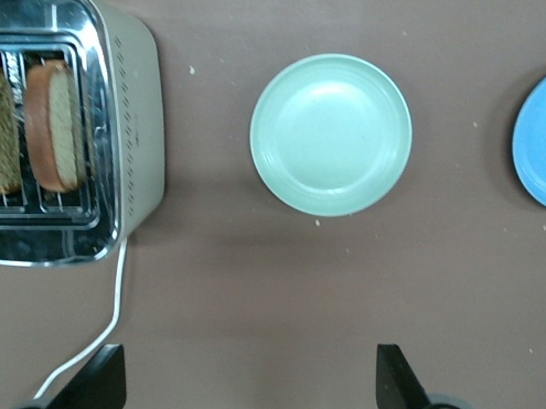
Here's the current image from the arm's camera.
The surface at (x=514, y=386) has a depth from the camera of 64.5 cm.
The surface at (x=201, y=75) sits 52.7 cm from the camera.
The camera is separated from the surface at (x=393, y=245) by 58.5 cm.
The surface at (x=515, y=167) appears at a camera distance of 53.6 cm.
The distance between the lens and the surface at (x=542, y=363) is 63.3 cm.
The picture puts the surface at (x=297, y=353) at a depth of 63.1 cm.
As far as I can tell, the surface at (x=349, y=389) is 64.7 cm from the camera.
